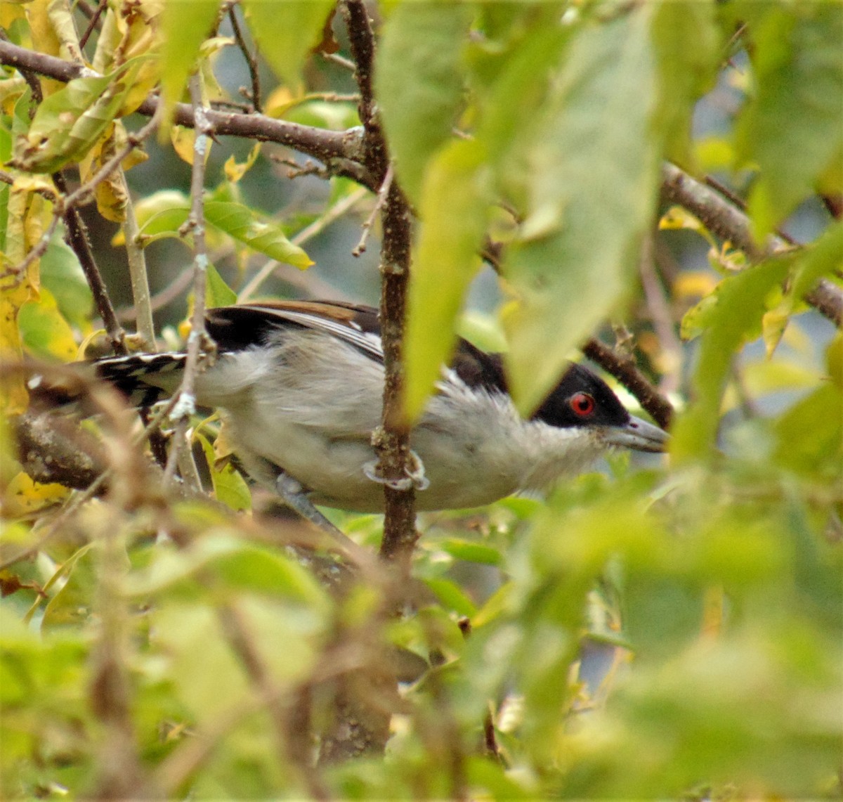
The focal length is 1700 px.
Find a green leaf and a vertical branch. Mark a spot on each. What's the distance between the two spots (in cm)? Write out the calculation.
Green leaf: at (582, 199), depth ≈ 39.9 cm
Vertical branch: at (198, 279), depth ≈ 54.7 cm
Difference in the image plane ≈ 11.0 cm
Depth difference = 54.7 − 39.9 = 14.8 cm
Total distance = √(difference in the image plane² + depth difference²) = √(11.0² + 14.8²) = 18.4 cm
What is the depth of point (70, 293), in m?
0.754
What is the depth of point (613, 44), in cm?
40.4
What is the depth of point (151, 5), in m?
0.603
